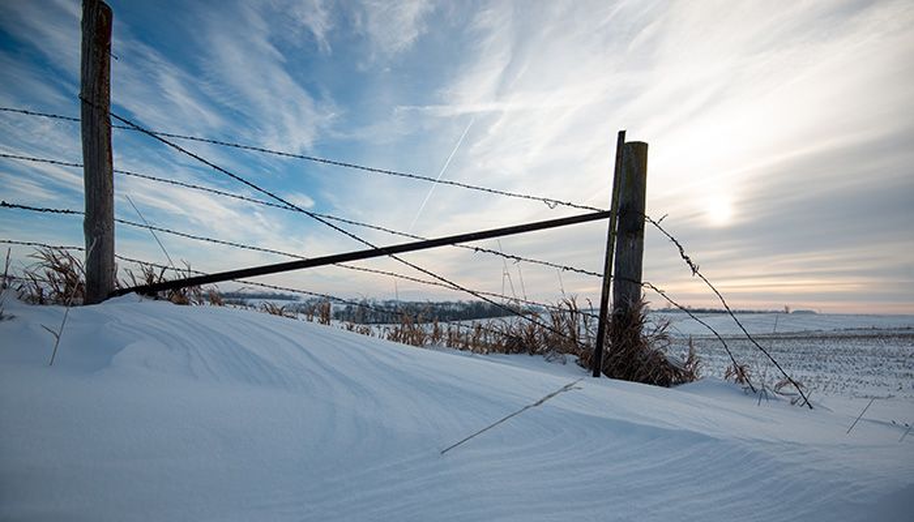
### Give me the range from the camera to the wooden fence post at [607, 261].
approximately 2.23 metres

